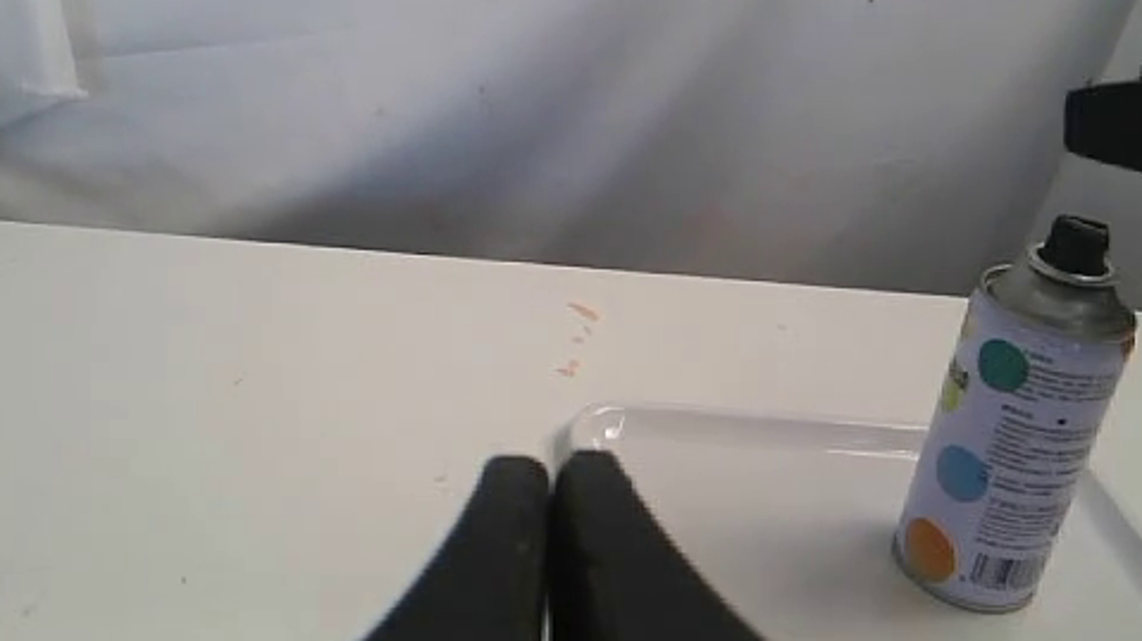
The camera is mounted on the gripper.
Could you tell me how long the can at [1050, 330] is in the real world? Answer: around 0.172 meters
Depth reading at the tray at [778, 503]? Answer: around 0.558 meters
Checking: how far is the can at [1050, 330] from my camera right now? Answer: around 0.455 meters
